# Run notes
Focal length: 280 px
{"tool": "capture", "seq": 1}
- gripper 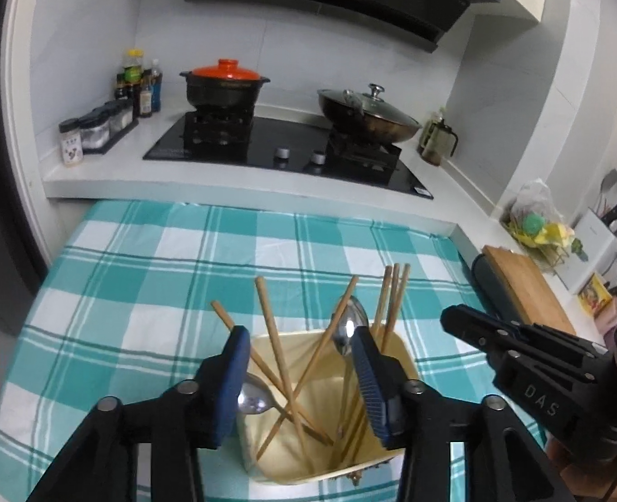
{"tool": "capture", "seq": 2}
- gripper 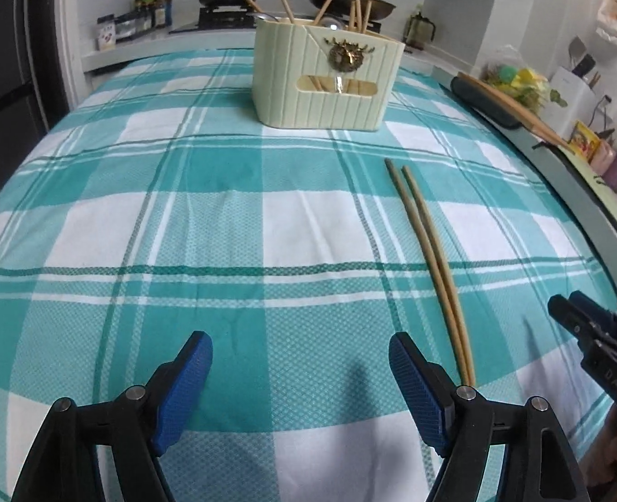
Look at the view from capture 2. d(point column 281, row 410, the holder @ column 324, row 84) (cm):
29.1
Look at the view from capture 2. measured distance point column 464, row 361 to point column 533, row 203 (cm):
31.3
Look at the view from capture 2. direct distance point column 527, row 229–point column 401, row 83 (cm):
45.2
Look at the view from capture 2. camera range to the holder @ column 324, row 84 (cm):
26.0
